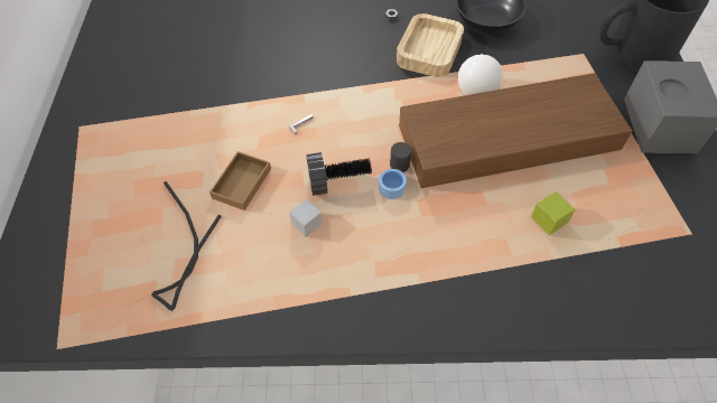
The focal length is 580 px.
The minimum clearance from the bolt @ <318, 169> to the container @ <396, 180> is 10 mm.
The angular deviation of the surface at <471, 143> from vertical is 90°.
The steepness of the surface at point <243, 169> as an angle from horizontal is 0°.
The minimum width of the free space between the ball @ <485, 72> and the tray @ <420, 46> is 23 mm.
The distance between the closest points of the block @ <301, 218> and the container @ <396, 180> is 79 mm.
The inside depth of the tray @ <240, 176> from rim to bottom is 11 mm.
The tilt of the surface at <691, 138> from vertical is 0°.
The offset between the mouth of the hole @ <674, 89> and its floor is 5 mm.
